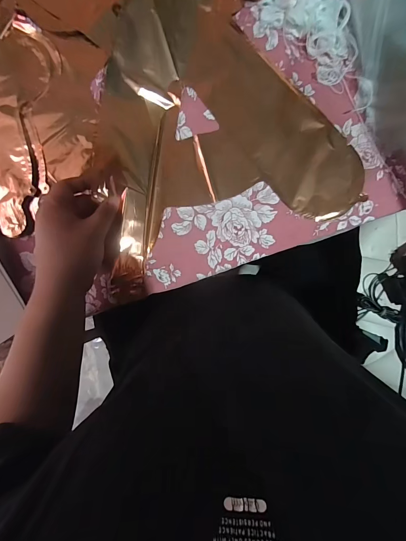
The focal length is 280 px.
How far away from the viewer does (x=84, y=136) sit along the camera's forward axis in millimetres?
399

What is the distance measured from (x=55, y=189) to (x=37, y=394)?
9.23 inches

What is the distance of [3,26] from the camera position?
0.391 metres

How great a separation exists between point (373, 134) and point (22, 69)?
1.643 feet

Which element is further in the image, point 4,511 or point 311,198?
point 311,198

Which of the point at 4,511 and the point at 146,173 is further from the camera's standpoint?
the point at 146,173

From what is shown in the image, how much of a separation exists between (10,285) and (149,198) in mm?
230

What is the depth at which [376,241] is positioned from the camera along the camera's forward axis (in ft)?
2.292

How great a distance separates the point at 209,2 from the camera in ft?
1.225

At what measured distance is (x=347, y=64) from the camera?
1.219 feet

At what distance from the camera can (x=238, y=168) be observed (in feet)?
1.271

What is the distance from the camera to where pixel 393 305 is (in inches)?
27.65

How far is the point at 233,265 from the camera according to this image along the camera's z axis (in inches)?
15.54

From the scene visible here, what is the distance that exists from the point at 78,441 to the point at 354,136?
0.474 metres

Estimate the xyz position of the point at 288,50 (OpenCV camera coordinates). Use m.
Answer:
(0.117, -0.304, 0.378)

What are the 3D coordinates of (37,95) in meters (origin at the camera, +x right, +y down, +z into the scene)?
(-0.240, -0.255, 0.395)

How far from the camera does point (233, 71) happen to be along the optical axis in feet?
1.249

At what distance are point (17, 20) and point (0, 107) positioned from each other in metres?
0.129

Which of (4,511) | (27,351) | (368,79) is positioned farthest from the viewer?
(368,79)

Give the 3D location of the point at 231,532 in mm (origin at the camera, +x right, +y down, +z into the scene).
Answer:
(17, 158, 170)

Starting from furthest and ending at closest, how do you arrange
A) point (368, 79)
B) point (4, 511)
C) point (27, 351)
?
1. point (368, 79)
2. point (27, 351)
3. point (4, 511)

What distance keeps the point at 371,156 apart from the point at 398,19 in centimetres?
17.0
